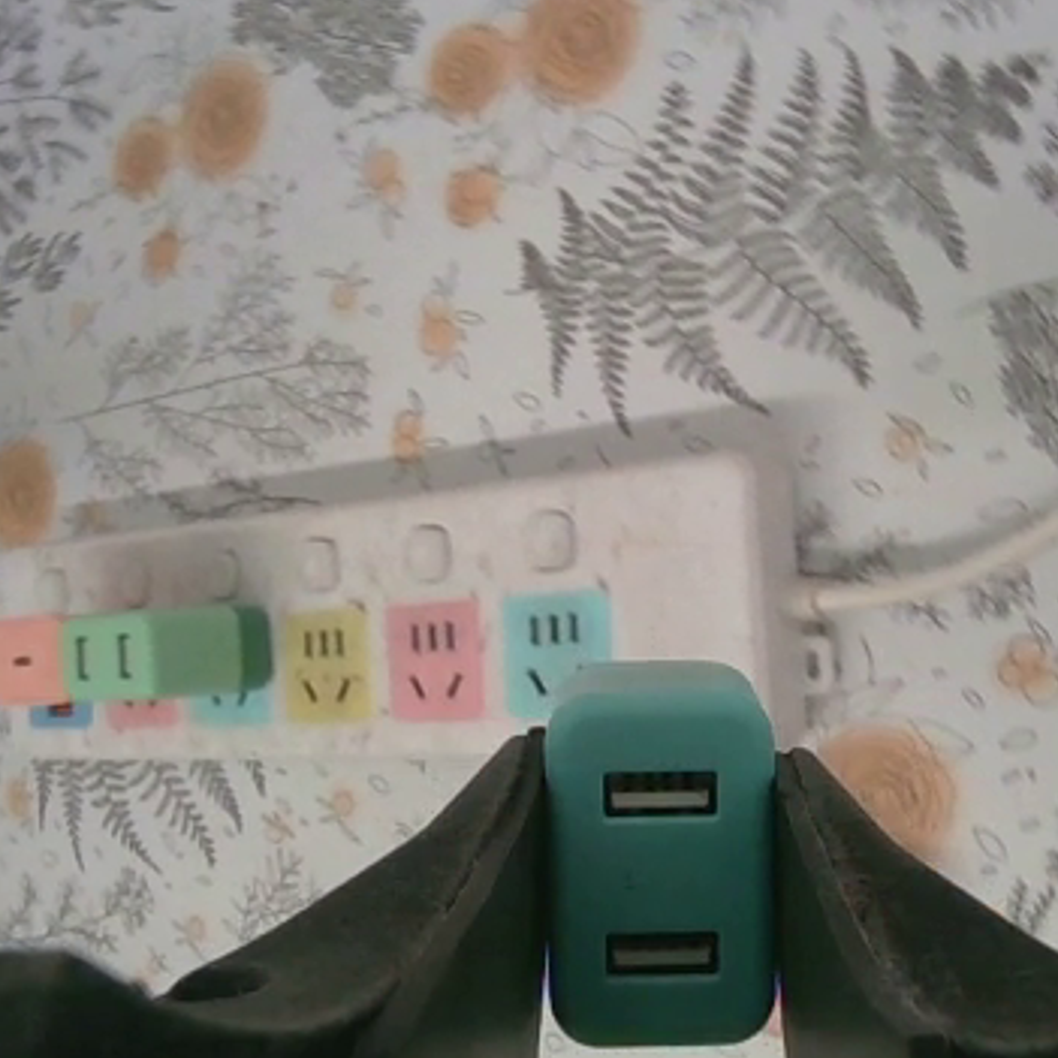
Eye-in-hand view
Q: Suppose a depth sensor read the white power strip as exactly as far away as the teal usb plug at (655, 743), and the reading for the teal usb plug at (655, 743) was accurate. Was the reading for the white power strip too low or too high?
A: too low
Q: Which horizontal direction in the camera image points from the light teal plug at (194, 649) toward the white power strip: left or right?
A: right
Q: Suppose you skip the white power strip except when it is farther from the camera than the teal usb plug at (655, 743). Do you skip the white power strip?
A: no
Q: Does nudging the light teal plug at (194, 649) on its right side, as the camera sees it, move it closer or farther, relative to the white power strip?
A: farther
